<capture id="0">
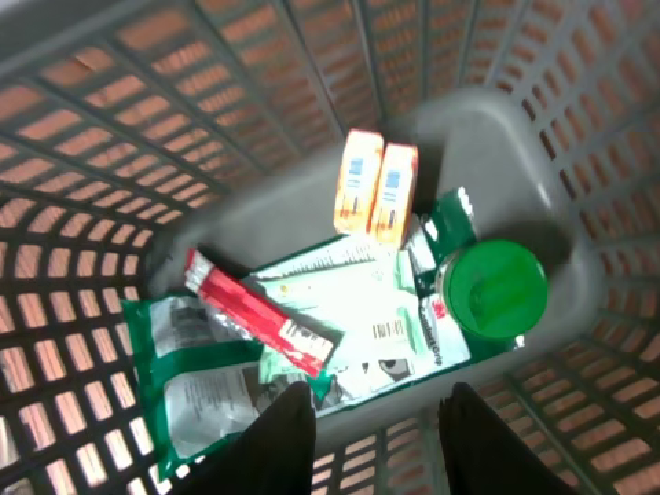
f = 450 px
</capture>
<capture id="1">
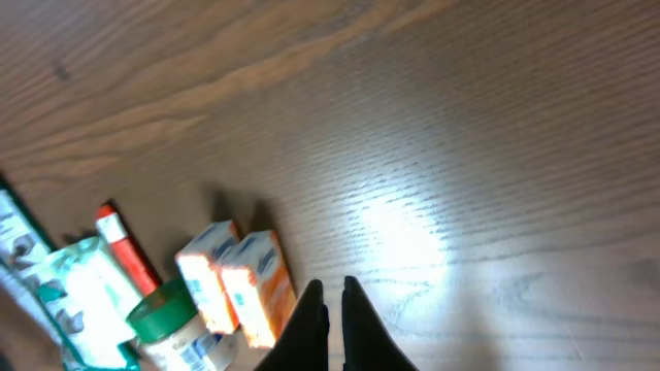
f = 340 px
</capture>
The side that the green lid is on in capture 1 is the left.
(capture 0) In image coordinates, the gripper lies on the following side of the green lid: left.
